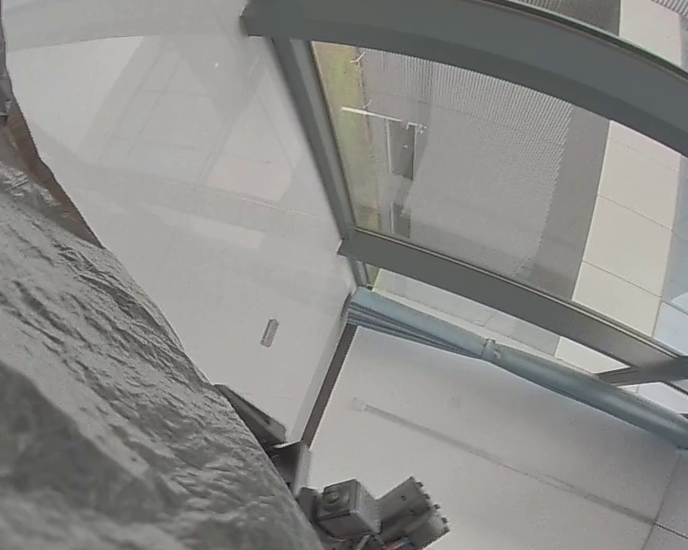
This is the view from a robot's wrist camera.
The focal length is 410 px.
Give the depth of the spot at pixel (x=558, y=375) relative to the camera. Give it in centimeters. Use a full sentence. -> The camera is separated from the spot at pixel (x=558, y=375) by 253.8 centimeters.
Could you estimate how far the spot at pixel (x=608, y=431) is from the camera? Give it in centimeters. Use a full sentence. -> The spot at pixel (x=608, y=431) is at a depth of 257.3 centimeters.
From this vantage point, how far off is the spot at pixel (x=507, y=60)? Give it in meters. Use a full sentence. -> From the lens, the spot at pixel (x=507, y=60) is about 0.751 meters away.
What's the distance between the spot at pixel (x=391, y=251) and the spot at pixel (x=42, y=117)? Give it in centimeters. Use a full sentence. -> The Euclidean distance from the spot at pixel (x=391, y=251) to the spot at pixel (x=42, y=117) measures 180.6 centimeters.
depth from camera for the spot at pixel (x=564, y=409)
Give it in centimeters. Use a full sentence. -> Measured from the camera, the spot at pixel (x=564, y=409) is 267.3 centimeters away.
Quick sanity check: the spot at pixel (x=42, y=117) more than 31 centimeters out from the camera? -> Yes.
